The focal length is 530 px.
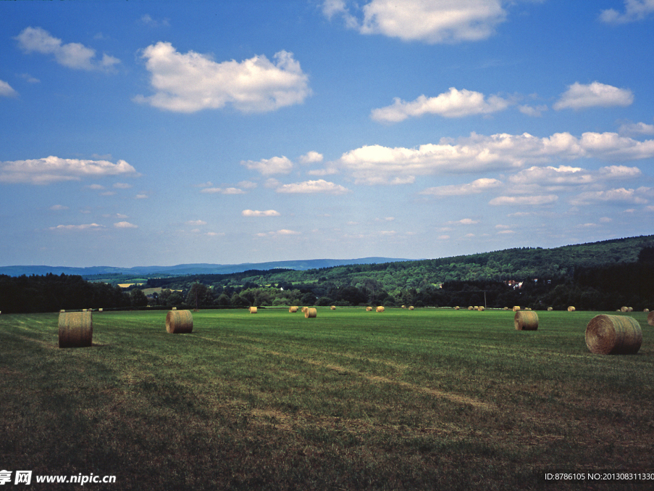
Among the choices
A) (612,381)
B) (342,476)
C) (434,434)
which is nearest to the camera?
(342,476)

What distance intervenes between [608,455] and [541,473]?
149cm

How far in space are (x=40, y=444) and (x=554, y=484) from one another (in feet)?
25.0

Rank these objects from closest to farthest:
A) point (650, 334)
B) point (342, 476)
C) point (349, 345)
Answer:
point (342, 476)
point (349, 345)
point (650, 334)

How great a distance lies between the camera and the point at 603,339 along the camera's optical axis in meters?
21.0

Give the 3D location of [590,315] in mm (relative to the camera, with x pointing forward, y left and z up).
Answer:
(61777, -31161, -8336)

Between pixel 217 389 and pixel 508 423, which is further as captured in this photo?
pixel 217 389

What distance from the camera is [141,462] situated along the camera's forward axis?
7.58m

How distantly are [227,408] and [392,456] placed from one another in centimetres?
438

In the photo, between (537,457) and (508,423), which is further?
(508,423)

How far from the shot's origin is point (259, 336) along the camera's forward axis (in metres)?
30.5

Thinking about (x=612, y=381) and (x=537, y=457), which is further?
(x=612, y=381)

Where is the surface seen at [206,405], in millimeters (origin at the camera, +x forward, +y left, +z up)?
(11338, 2581, -3429)

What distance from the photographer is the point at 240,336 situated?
3071 cm

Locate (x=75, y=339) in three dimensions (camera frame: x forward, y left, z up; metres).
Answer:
(24.53, 11.64, -4.34)

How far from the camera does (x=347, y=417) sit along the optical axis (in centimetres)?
1024

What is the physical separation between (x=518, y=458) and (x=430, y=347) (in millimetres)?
16421

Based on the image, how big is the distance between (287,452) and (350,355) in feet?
41.7

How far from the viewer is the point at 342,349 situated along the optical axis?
23.0m

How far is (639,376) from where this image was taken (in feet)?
48.7

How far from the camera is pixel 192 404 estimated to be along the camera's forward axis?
450 inches

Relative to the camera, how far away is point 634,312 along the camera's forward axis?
68902mm

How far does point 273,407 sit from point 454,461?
4.64 meters
